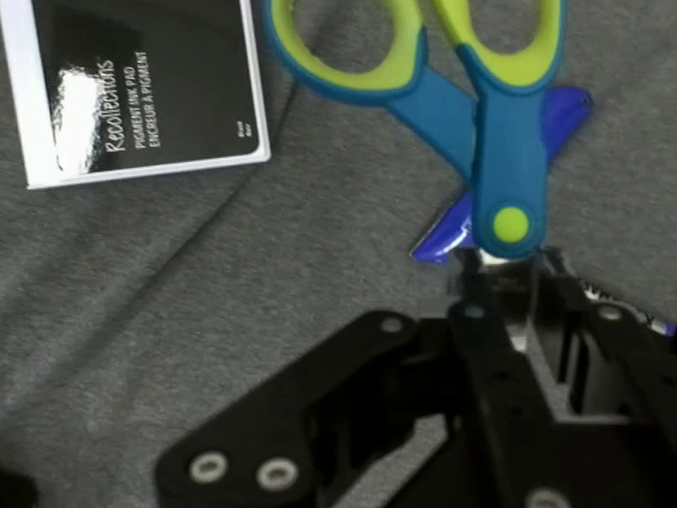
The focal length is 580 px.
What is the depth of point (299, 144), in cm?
32.7
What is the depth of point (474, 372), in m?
0.098
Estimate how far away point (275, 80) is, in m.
0.320
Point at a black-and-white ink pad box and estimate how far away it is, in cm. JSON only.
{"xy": [126, 9], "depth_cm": 30.0}
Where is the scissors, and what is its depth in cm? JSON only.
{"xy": [484, 132], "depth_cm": 15.4}
